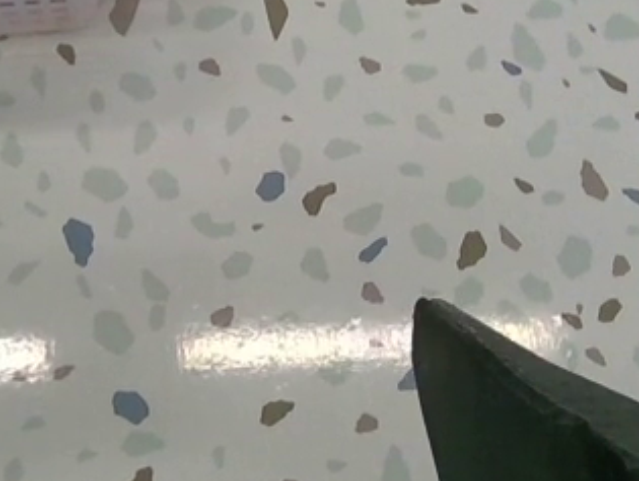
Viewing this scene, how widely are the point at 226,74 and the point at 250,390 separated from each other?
0.483 ft

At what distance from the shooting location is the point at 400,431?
342 millimetres

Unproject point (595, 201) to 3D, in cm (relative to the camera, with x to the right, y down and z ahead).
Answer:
(13.0, -1.9, 39.4)

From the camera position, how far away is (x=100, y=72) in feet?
1.173

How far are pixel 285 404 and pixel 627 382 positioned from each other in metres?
0.154

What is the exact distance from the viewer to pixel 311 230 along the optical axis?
35.8cm

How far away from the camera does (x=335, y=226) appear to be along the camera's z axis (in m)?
0.361

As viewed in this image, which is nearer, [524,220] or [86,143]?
[86,143]

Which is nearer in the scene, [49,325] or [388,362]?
[49,325]

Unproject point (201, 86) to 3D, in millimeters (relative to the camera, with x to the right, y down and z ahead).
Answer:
(-56, -73, 367)

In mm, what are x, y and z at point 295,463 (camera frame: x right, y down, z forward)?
(-11, 90, 328)

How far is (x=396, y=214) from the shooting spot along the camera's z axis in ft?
1.212

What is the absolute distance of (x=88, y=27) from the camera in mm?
362

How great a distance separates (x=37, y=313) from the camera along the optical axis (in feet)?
1.054

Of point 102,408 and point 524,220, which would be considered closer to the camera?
point 102,408

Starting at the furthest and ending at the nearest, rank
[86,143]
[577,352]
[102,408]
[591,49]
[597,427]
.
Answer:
[591,49] → [577,352] → [86,143] → [102,408] → [597,427]

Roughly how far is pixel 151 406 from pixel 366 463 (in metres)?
0.091

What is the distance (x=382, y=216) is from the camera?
36.8cm

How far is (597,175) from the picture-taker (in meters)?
0.399

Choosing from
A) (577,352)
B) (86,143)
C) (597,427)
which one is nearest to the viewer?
(597,427)

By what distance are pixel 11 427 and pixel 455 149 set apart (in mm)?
235

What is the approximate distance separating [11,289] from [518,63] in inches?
10.56
